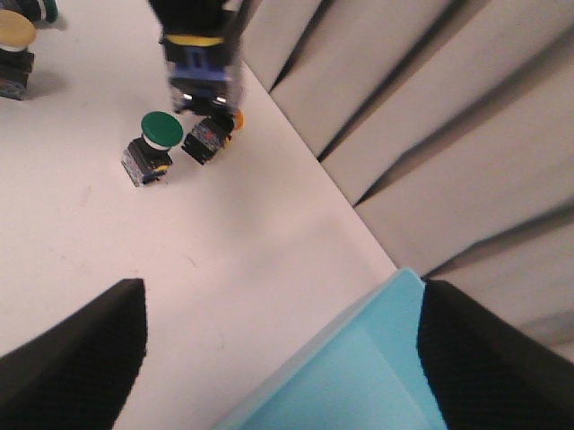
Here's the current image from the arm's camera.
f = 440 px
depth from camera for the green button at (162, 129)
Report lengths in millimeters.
406 mm.

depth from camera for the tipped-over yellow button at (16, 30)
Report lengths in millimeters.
371 mm.

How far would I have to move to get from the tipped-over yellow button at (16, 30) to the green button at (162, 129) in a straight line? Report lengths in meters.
0.140 m.

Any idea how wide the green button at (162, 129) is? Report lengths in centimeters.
3.7 cm.

